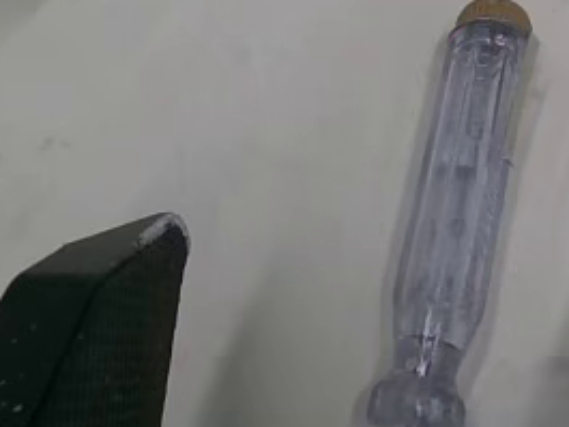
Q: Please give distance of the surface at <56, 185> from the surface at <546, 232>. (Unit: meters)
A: The distance is about 0.074 m.
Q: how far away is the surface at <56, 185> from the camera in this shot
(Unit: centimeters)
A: 12.8 cm from the camera.
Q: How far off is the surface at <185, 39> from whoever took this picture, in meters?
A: 0.139 m.
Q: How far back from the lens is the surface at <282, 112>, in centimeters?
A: Roughly 13.4 cm from the viewpoint.
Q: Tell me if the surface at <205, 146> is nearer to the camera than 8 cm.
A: No
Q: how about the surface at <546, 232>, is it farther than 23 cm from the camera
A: No
